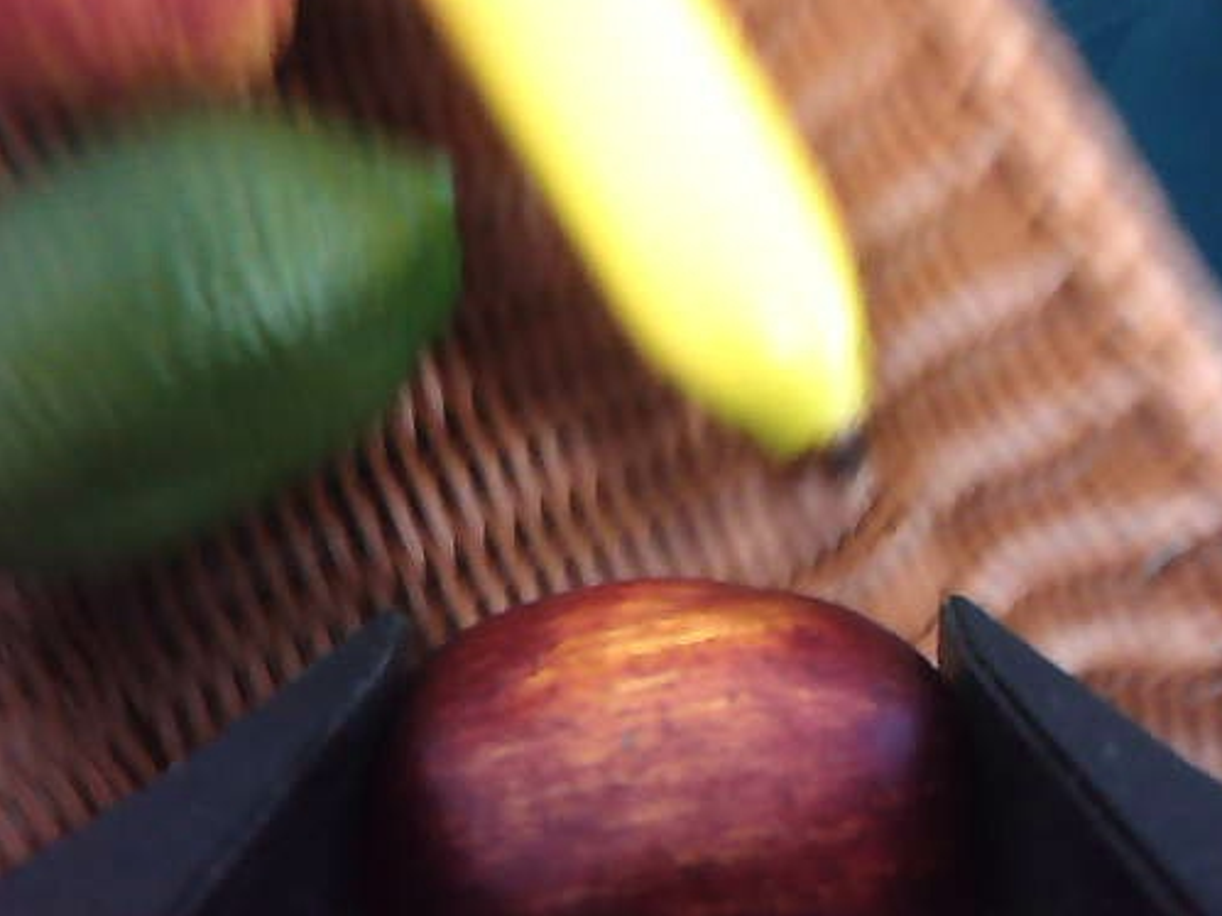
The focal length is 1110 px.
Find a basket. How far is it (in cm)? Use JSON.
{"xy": [1083, 466], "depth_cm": 17.0}
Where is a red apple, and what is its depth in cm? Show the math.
Location: (637, 767)
Opposite edges: (380, 769), (961, 769)
Span in the image = 961 − 380 = 581 px
Physical span ≈ 5.5 cm
Distance = focal length × physical span ÷ span in the image = 1110 × 5.5 ÷ 581 = 10.5 cm
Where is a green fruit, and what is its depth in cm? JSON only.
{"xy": [131, 351], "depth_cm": 14.4}
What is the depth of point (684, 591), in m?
0.111
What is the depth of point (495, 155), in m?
0.204
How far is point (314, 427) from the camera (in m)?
0.162
